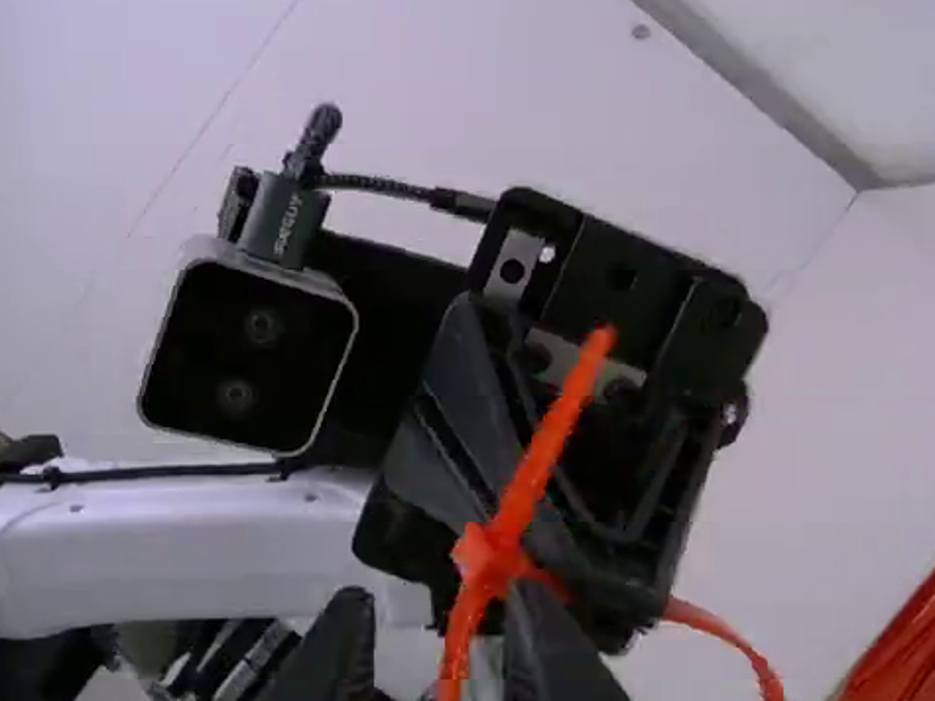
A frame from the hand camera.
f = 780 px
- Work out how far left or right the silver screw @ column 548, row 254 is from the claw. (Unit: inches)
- 1.0 in to the right
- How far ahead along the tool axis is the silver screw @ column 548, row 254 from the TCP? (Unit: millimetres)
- 111 mm
